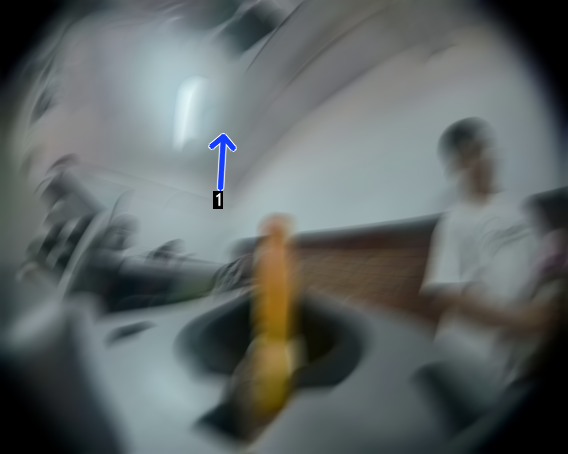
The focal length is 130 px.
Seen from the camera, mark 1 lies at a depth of 2.04 m.
